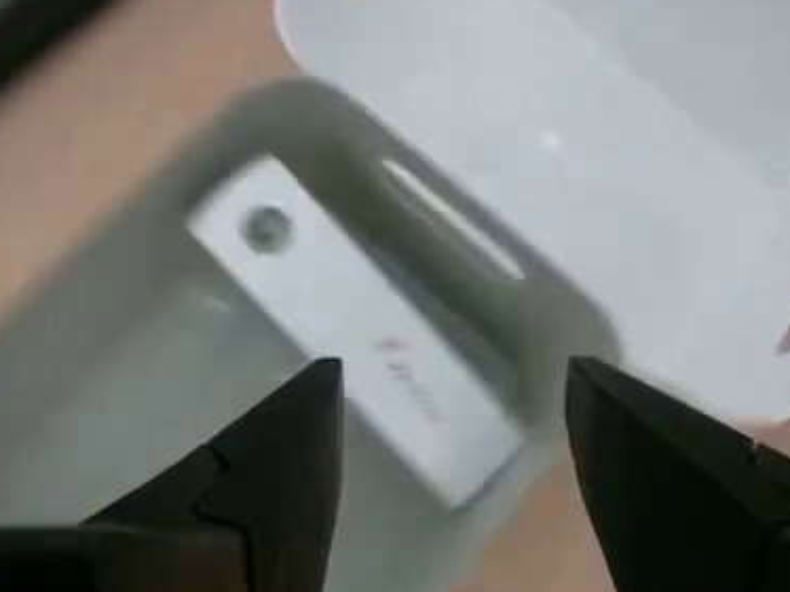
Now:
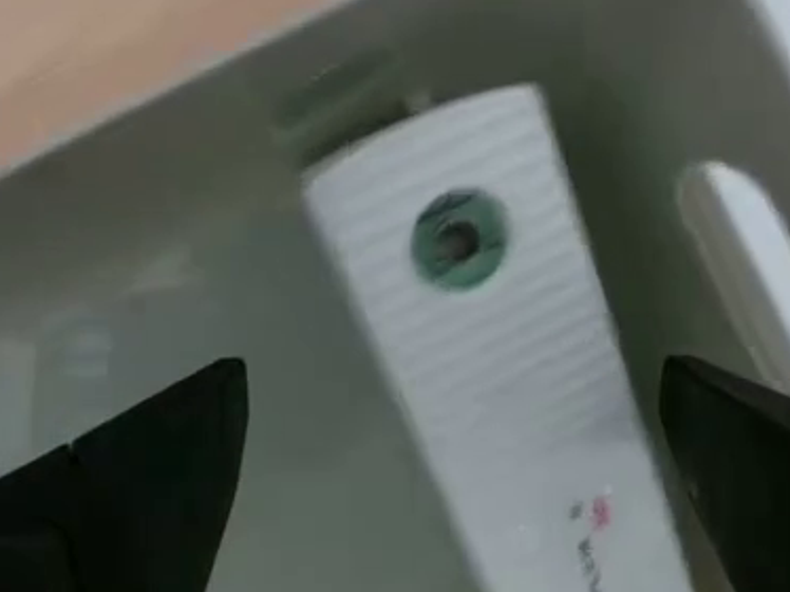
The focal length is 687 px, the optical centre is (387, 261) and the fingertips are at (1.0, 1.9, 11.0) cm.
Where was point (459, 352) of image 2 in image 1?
[289, 281]
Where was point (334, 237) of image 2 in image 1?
[210, 244]
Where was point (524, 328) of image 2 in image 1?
[318, 262]
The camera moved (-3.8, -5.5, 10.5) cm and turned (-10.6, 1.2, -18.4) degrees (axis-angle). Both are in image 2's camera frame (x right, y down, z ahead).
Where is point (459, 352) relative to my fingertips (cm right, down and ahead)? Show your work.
In image 1: (289, 281)
Lens distortion: small
Without the rotation = (289, 281) rotated by (10.6, -1.2, 18.4) degrees = (292, 120)
Disparity in y = 120 - 352 = -232 px
Pixels from centre = 120 - 261 = -141 px
Depth = (focal length · move down - pixels from centre · move ahead) / disparity = (687 · (-5.5) - (-141) · 10.5) / (-232) = (-3778.5 - (-1480.5)) / (-232) = -2298 / (-232) = 9.9 cm
Right of the camera = (x - centre x) · depth / focal length = (459 - 387) · 9.9 / 687 = 1.0 cm
Down from the camera = (y - centre y) · depth / focal length = (352 - 261) · 9.9 / 687 = 1.3 cm
From the fingertips = (right, down, depth) - fingertips = (1.0, 1.3, 9.9) - (1.0, 1.9, 11.0) = (0.0, -0.6, -1.1) cm
Between the fingers? yes
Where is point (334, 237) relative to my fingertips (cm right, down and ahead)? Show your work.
In image 1: (210, 244)
Lens distortion: small
Without the rotation = (210, 244) rotated by (10.6, -1.2, 18.4) degrees = (225, 56)
Disparity in y = 56 - 237 = -181 px
Pixels from centre = 56 - 261 = -205 px
Depth = (focal length · move down - pixels from centre · move ahead) / disparity = (687 · (-5.5) - (-205) · 10.5) / (-181) = (-3778.5 - (-2152.5)) / (-181) = -1626 / (-181) = 9.0 cm
Right of the camera = (x - centre x) · depth / focal length = (334 - 387) · 9.0 / 687 = -0.7 cm
Down from the camera = (y - centre y) · depth / focal length = (237 - 261) · 9.0 / 687 = -0.3 cm
From the fingertips = (right, down, depth) - fingertips = (-0.7, -0.3, 9.0) - (1.0, 1.9, 11.0) = (-1.7, -2.2, -2.0) cm
Between the fingers? no
